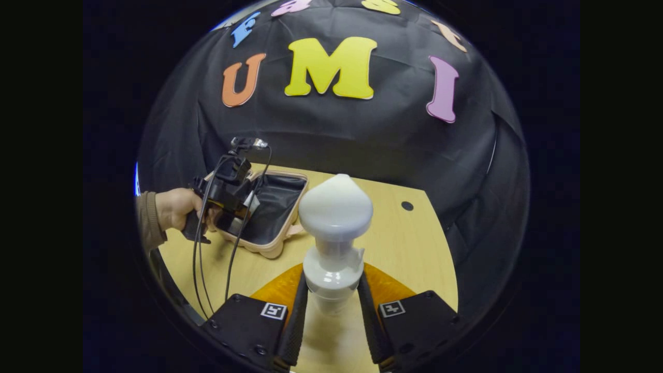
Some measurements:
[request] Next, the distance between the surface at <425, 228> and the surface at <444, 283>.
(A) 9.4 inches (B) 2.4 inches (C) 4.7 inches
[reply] (A)
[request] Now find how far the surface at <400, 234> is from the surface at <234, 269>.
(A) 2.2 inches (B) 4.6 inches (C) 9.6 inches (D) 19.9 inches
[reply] (D)
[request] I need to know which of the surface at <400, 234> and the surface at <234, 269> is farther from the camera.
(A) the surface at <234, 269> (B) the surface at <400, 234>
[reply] (B)
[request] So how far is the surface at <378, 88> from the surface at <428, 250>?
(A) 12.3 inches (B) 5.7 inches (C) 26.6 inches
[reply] (C)
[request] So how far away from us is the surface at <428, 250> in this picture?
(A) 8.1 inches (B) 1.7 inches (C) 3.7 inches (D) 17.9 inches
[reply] (D)
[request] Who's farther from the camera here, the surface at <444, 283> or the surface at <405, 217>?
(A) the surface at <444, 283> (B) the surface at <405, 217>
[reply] (B)
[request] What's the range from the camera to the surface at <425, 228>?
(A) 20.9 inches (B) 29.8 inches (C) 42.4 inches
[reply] (A)
